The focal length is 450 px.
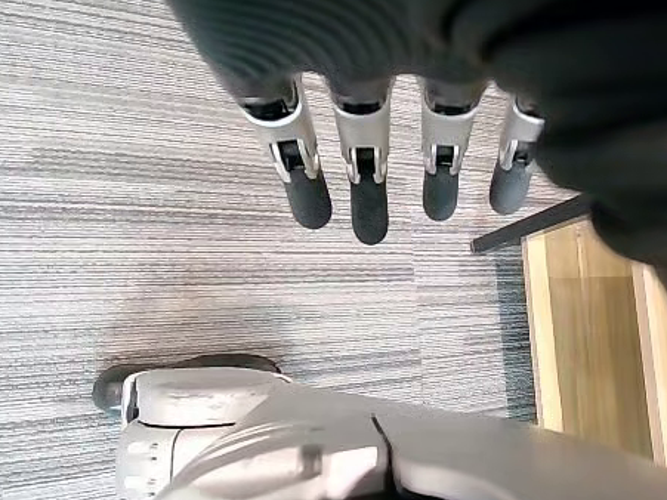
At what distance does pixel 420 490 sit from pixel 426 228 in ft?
1.849

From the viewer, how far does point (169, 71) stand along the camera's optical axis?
57.7cm

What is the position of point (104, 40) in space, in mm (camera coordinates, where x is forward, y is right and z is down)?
(564, -249, -229)

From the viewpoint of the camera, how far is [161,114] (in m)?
0.566

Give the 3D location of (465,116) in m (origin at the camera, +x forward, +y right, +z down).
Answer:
(0.135, 0.040, -0.040)

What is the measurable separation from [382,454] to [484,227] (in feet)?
1.991

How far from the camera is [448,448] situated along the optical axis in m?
0.101

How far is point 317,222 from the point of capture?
0.174m

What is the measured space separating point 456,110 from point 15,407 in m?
0.537

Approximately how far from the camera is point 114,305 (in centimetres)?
52.2

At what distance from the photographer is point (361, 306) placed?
23.28 inches

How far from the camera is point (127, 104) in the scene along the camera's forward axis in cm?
55.9

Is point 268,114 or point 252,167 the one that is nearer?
point 268,114

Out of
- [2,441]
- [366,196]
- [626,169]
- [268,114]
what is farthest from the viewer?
[2,441]

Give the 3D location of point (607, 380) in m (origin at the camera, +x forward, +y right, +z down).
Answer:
(0.536, 0.360, 0.172)

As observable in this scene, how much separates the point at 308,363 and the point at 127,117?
347mm

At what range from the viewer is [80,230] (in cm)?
52.8

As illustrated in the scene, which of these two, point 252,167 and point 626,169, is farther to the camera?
point 252,167

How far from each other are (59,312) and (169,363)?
11.7 centimetres

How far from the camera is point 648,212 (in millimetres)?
58

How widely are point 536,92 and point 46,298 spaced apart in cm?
55.7

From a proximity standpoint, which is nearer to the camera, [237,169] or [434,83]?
[434,83]

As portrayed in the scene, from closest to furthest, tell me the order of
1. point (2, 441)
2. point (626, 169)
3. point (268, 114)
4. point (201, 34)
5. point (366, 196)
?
point (626, 169), point (201, 34), point (268, 114), point (366, 196), point (2, 441)
